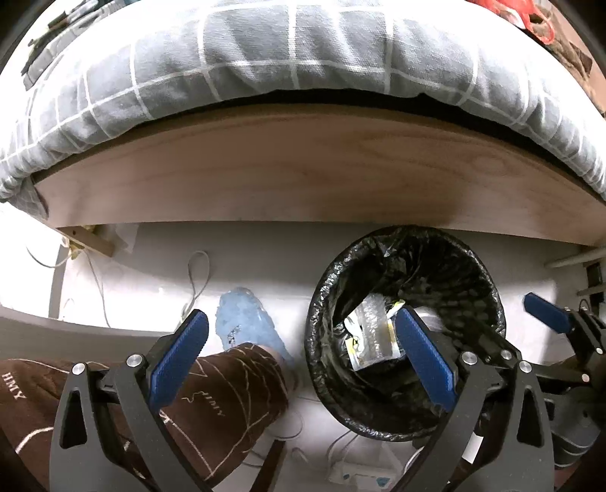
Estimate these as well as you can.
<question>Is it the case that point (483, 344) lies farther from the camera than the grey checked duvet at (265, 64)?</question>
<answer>yes</answer>
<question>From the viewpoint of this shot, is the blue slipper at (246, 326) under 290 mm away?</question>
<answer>no</answer>
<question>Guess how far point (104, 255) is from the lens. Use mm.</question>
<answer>563 mm</answer>
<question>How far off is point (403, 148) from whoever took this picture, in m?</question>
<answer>0.155 m</answer>
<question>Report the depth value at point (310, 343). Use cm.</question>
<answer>24.0 cm</answer>
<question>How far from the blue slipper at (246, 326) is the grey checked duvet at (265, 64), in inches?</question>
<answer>17.5 in</answer>
